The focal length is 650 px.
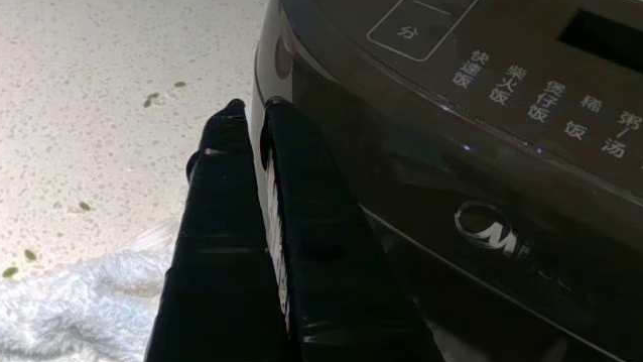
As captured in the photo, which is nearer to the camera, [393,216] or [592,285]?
[592,285]

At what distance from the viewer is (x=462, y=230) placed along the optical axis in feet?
0.587

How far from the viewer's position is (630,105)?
0.174m

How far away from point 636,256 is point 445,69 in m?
0.063

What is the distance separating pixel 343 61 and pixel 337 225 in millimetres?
93

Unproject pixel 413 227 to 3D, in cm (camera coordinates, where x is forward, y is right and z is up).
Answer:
(18.7, 2.5, -1.3)

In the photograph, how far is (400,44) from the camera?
0.609 ft

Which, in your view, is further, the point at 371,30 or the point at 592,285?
the point at 371,30

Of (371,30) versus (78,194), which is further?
(78,194)

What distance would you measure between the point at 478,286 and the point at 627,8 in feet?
0.291

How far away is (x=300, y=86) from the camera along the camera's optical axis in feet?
0.629

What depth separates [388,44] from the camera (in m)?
0.186

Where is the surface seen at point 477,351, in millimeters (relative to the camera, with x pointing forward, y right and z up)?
(205, 45, -50)

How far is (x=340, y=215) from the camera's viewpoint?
0.338 ft

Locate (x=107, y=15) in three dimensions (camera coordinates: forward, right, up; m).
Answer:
(0.499, -0.172, 0.133)

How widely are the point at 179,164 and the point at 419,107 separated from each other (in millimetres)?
257

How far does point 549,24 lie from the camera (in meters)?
0.192

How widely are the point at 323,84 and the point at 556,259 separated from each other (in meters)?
0.074

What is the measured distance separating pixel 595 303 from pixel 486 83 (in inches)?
2.34

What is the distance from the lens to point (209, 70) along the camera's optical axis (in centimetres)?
47.0

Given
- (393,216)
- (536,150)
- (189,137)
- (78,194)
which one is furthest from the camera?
(189,137)

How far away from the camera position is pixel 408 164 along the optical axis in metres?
0.179

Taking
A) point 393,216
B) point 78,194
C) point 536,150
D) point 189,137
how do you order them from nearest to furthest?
1. point 536,150
2. point 393,216
3. point 78,194
4. point 189,137
